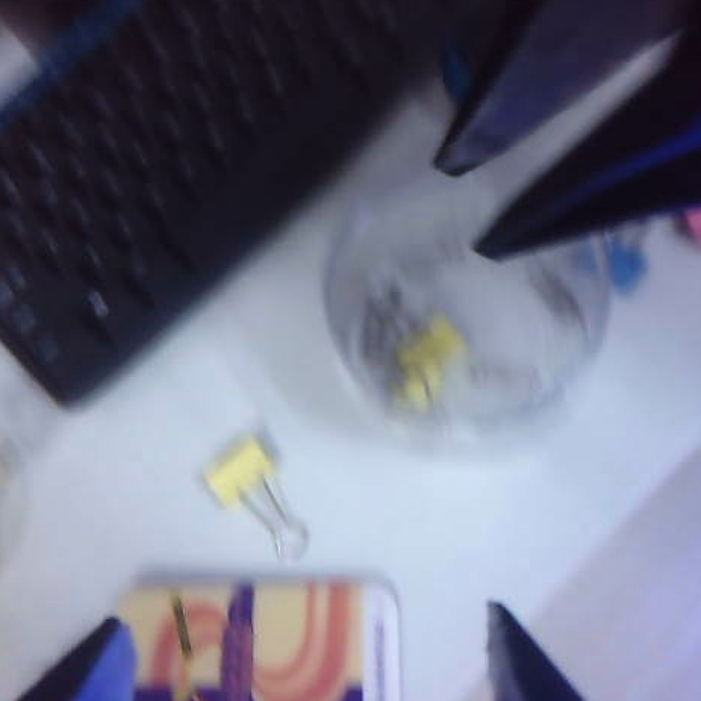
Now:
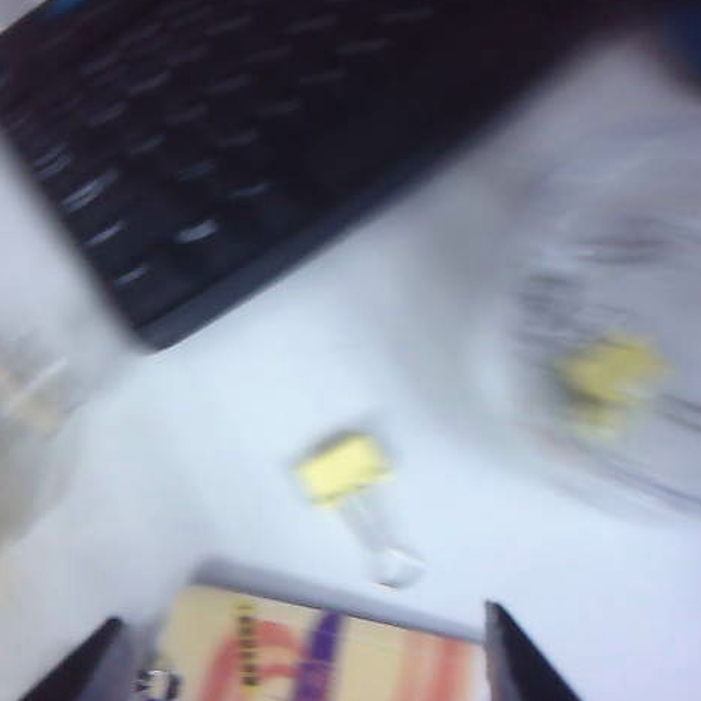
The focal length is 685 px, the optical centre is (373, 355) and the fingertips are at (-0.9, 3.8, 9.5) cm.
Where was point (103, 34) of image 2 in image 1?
[5, 164]
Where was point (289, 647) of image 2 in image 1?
[216, 620]
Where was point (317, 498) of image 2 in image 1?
[224, 498]
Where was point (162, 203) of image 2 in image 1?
[68, 290]
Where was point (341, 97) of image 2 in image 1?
[197, 192]
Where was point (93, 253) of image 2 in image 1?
[18, 337]
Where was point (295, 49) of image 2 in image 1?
[160, 155]
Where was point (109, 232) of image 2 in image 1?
[32, 320]
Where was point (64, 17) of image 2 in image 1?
out of view
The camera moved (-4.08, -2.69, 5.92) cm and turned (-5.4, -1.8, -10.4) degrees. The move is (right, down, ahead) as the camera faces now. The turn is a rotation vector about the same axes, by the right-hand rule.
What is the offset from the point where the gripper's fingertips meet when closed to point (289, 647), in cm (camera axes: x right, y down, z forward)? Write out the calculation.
Match in image 1: (216, 620)
Lens distortion: small
With the camera's turn undone = (216, 620) rotated by (5.4, 1.8, 10.4) degrees = (205, 518)
Disparity in y = 518 - 647 = -129 px
Pixels from centre = 518 - 355 = 163 px
Depth = (focal length · move down - pixels from centre · move ahead) / disparity = (685 · (-2.69) - 163 · 5.92) / (-129) = (-1842.65 - 964.96) / (-129) = -2807.61 / (-129) = 21.8 cm
Right of the camera = (x - centre x) · depth / focal length = (289 - 373) · 21.8 / 685 = -2.7 cm
Down from the camera = (y - centre y) · depth / focal length = (647 - 355) · 21.8 / 685 = 9.3 cm
Offset = (right, down, depth) - fingertips = (-2.7, 9.3, 21.8) - (-0.9, 3.8, 9.5) = (-1.8, 5.5, 12.3) cm
Between the fingers? no
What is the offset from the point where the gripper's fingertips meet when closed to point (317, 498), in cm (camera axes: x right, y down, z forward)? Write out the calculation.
Match in image 1: (224, 498)
Lens distortion: small
With the camera's turn undone = (224, 498) rotated by (5.4, 1.8, 10.4) degrees = (231, 405)
Disparity in y = 405 - 498 = -93 px
Pixels from centre = 405 - 355 = 50 px
Depth = (focal length · move down - pixels from centre · move ahead) / disparity = (685 · (-2.69) - 50 · 5.92) / (-93) = (-1842.65 - 296) / (-93) = -2138.65 / (-93) = 23.0 cm
Right of the camera = (x - centre x) · depth / focal length = (317 - 373) · 23.0 / 685 = -1.9 cm
Down from the camera = (y - centre y) · depth / focal length = (498 - 355) · 23.0 / 685 = 4.8 cm
Offset = (right, down, depth) - fingertips = (-1.9, 4.8, 23.0) - (-0.9, 3.8, 9.5) = (-1.0, 1.0, 13.5) cm
Between the fingers? no
